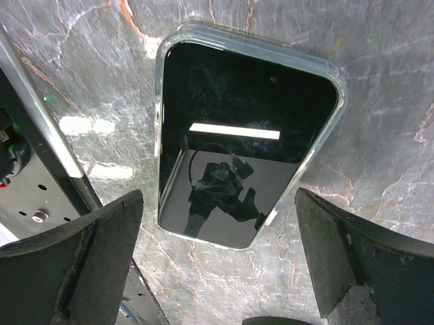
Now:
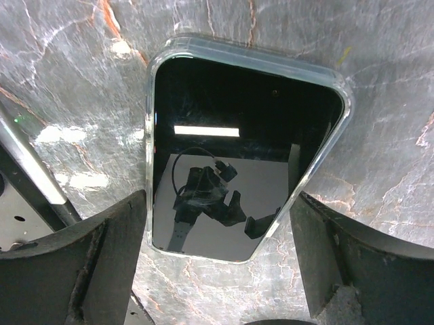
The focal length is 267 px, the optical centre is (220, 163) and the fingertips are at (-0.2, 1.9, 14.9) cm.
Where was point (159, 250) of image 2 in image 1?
[164, 230]
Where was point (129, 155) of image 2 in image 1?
[139, 134]
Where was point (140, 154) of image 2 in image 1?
[149, 134]
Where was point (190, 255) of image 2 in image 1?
[193, 238]
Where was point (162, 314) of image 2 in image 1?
[167, 299]
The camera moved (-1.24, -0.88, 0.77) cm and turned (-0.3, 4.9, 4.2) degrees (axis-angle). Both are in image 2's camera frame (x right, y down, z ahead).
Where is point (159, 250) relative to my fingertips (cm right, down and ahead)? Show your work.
In image 1: (164, 230)
Lens distortion: small
With the camera's turn undone = (164, 230) rotated by (0.3, -4.9, -4.2) degrees = (145, 235)
Disparity in y = 235 - 250 = -15 px
Pixels from centre = 235 - 163 = 72 px
Depth = (focal length * move down - pixels from centre * move ahead) / disparity = (267 * (-0.88) - 72 * 0.77) / (-15) = (-234.96 - 55.44) / (-15) = -290.4 / (-15) = 19.4 cm
Right of the camera = (x - centre x) * depth / focal length = (159 - 220) * 19.4 / 267 = -4.4 cm
Down from the camera = (y - centre y) * depth / focal length = (250 - 163) * 19.4 / 267 = 6.3 cm
Offset = (right, down, depth) - fingertips = (-4.4, 6.3, 19.4) - (-0.2, 1.9, 14.9) = (-4.2, 4.4, 4.5) cm
Between the fingers? no
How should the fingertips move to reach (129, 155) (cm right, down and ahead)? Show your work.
In image 1: (139, 134)
Lens distortion: small
With the camera's turn undone = (139, 134) rotated by (0.3, -4.9, -4.2) degrees = (111, 139)
Disparity in x = 111 - 129 = -18 px
Pixels from centre = 111 - 220 = -109 px
Depth = (focal length * move right - pixels from centre * move ahead) / disparity = (267 * (-1.24) - (-109) * 0.77) / (-18) = (-331.08 - (-83.93)) / (-18) = -247.15 / (-18) = 13.7 cm
Right of the camera = (x - centre x) * depth / focal length = (129 - 220) * 13.7 / 267 = -4.7 cm
Down from the camera = (y - centre y) * depth / focal length = (155 - 163) * 13.7 / 267 = -0.4 cm
Offset = (right, down, depth) - fingertips = (-4.7, -0.4, 13.7) - (-0.2, 1.9, 14.9) = (-4.5, -2.3, -1.2) cm
Between the fingers? no
